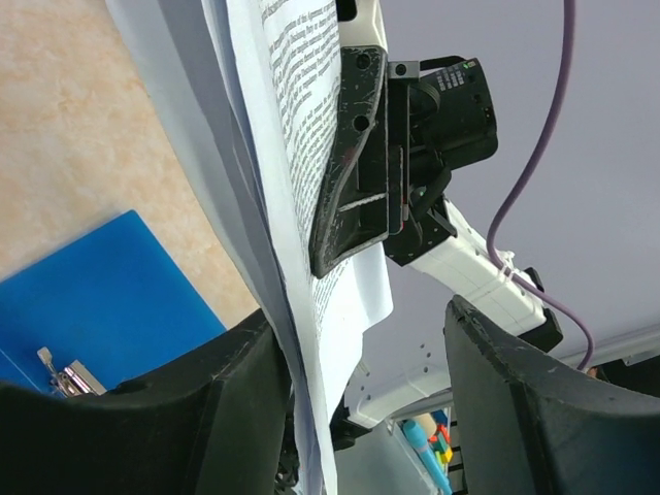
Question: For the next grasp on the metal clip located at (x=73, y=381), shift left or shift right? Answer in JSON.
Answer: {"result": "left"}

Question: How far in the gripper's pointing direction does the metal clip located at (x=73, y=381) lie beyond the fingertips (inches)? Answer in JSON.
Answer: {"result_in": 4.1}

